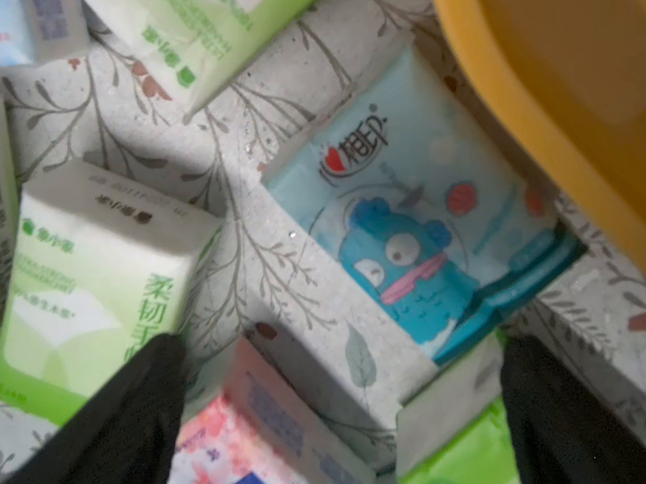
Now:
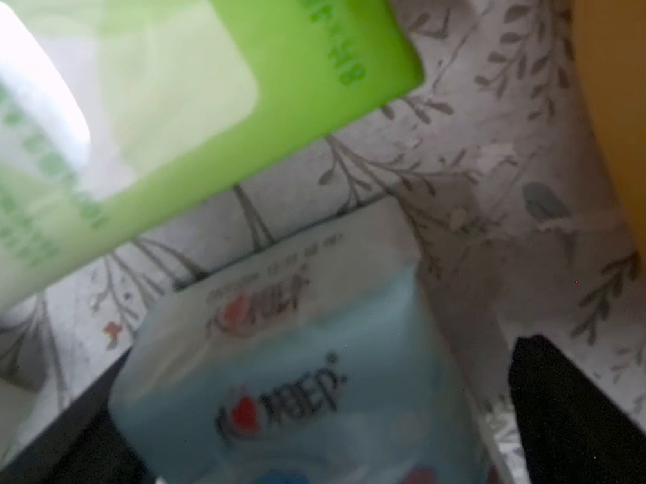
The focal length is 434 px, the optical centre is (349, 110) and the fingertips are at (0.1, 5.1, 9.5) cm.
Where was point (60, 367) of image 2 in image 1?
[233, 201]
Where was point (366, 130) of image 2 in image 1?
out of view
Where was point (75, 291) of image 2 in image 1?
[237, 141]
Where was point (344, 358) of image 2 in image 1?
[380, 105]
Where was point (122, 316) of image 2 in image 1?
[266, 157]
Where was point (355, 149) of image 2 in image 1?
[397, 5]
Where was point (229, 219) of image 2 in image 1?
[323, 72]
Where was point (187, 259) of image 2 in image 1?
[301, 107]
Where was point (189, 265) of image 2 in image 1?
[304, 112]
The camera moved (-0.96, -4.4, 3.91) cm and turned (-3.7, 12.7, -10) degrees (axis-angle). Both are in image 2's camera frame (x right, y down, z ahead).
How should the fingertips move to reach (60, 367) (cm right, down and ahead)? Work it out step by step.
Match in image 1: (233, 201)
Lens distortion: small
With the camera's turn undone = (233, 201) rotated by (3.7, -12.7, 10) degrees = (110, 147)
Parallax in y = 147 − 367 = -220 px
Pixels from centre = 147 − 110 = 37 px
Depth = (focal length × move down − pixels from centre × move ahead) ÷ parallax = (434 × (-4.4) − 37 × 3.91) ÷ (-220) = (-1909.6 − 144.67) ÷ (-220) = -2054.27 ÷ (-220) = 9.3 cm
Right of the camera ≈ -6.2 cm
Down from the camera ≈ 5.2 cm
Offset = (right, down, depth) − fingertips = (-6.2, 5.2, 9.3) − (0.1, 5.1, 9.5) = (-6.3, 0.1, -0.2) cm
Between the fingers? no
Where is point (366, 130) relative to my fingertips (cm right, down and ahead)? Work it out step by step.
Match in image 1: out of view, so can't triangulate
Estimated depth ≈ 8.6 cm
Right of the camera = (x − centre x) × depth ÷ focal length = (366 − 349) × 8.6 ÷ 434 = 0.3 cm
Down from the camera = (y − centre y) × depth ÷ focal length = (130 − 110) × 8.6 ÷ 434 = 0.4 cm
Offset = (right, down, depth) − fingertips = (0.3, 0.4, 8.6) − (0.1, 5.1, 9.5) = (0.2, -4.7, -0.9) cm
Between the fingers? no
